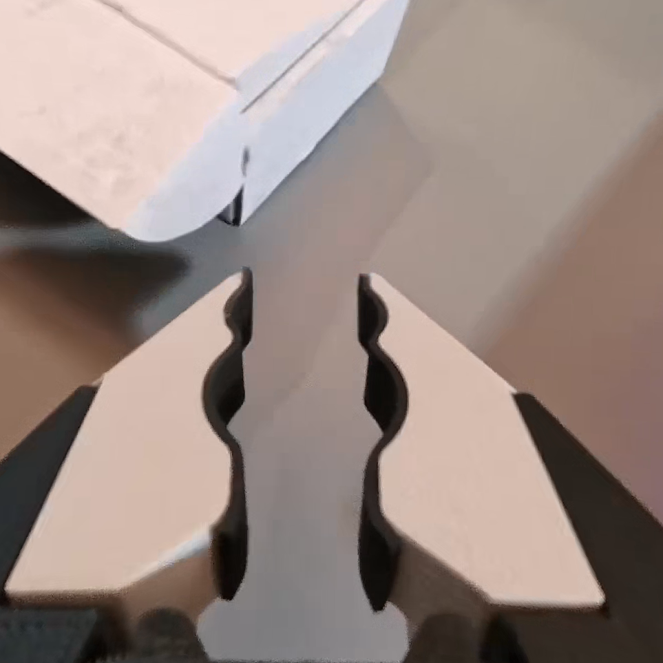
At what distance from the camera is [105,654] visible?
6.2cm

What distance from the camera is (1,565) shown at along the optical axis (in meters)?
0.064

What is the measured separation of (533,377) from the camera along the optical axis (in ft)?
0.687

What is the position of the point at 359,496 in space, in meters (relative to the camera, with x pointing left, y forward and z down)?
(-0.009, 0.182, 0.053)

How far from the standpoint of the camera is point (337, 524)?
178 mm

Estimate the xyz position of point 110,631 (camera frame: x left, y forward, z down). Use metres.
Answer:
(0.025, 0.062, 0.034)

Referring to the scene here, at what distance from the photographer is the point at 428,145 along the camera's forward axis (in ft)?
0.795

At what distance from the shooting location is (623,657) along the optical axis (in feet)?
0.194

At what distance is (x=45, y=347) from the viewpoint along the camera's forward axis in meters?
0.182

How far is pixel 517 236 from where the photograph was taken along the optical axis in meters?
0.233

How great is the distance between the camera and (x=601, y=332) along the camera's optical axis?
0.729ft
